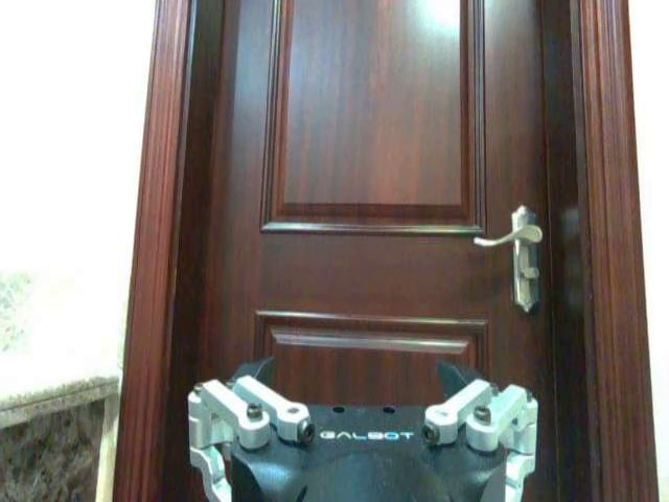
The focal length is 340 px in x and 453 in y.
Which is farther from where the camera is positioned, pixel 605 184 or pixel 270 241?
pixel 270 241

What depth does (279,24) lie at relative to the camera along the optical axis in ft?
2.37

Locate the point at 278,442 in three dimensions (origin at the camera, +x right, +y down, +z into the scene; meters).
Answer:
(-0.023, 0.052, 0.125)

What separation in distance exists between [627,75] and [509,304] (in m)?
0.32

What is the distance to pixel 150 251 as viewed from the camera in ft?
1.94

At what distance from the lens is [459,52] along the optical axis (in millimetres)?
672

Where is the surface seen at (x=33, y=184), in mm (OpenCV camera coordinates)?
(-587, -104, 644)

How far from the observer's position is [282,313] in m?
0.66

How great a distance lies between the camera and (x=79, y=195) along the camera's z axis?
63.0 centimetres

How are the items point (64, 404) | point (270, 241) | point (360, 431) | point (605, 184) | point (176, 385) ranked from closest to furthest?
point (360, 431), point (64, 404), point (605, 184), point (176, 385), point (270, 241)

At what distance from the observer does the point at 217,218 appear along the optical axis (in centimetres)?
69.4

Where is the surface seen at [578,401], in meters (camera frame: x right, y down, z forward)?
(0.369, 0.167, 0.517)

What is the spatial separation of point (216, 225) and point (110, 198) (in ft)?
0.62

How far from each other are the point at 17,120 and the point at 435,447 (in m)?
0.91

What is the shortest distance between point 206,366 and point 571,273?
0.67 metres

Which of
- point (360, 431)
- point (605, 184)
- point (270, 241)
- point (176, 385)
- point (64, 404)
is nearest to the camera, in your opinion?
point (360, 431)

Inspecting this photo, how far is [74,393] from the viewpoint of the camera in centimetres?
47.3

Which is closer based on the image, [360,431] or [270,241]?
[360,431]

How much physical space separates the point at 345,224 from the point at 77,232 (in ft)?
1.63

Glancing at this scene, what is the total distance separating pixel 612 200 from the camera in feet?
1.66

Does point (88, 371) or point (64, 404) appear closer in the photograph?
point (64, 404)

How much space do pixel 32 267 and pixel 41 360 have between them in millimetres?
145

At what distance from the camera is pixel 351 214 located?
2.181 ft
